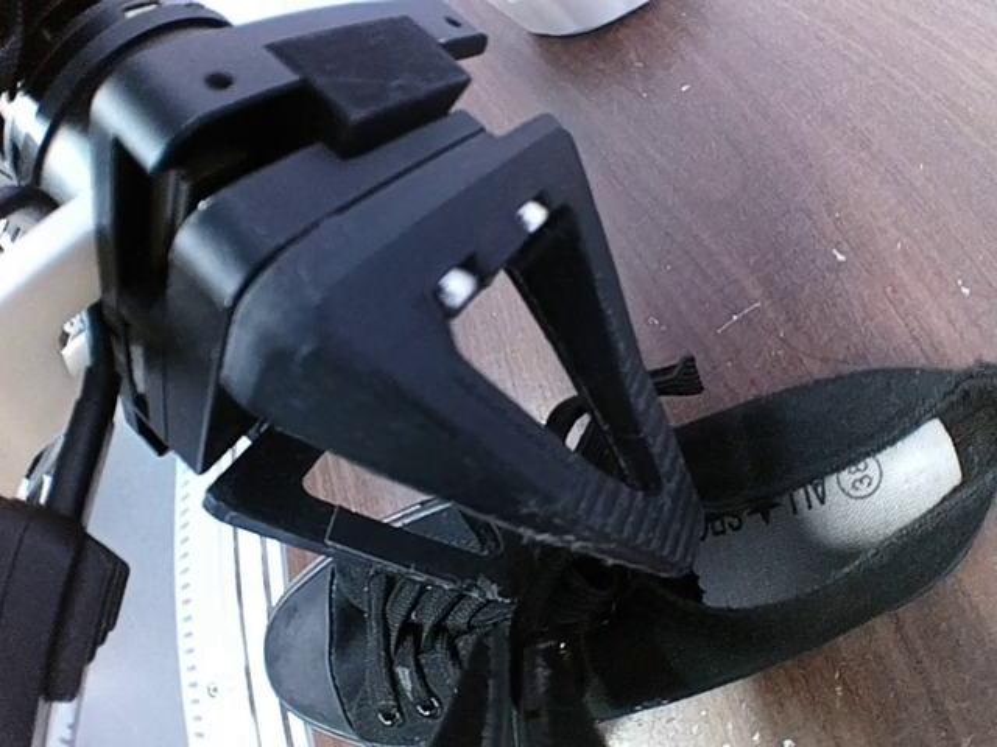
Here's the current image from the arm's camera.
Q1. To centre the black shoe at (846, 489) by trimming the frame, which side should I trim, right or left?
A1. left

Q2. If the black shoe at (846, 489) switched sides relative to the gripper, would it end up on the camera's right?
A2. no

